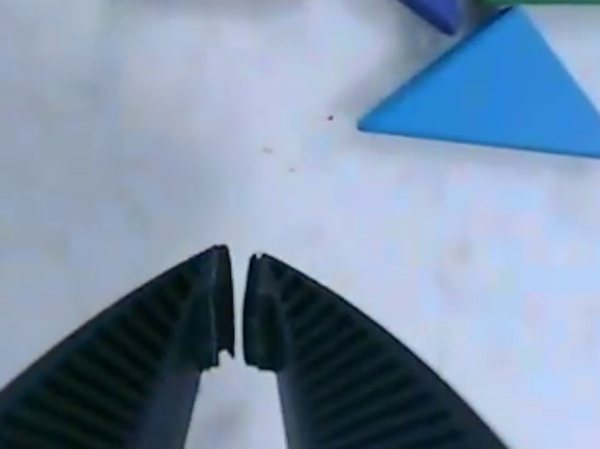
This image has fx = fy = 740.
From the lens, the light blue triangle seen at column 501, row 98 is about 5 inches away.
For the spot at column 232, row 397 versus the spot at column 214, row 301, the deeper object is the spot at column 232, row 397.
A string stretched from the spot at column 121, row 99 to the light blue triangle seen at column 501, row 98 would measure 3 inches.
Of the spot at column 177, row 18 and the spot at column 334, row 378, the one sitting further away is the spot at column 177, row 18.
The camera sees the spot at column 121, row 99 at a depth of 6 inches.
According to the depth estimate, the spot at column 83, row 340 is 4 inches from the camera.
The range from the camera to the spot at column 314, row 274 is 6 inches.
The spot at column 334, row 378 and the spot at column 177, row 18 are 3 inches apart.
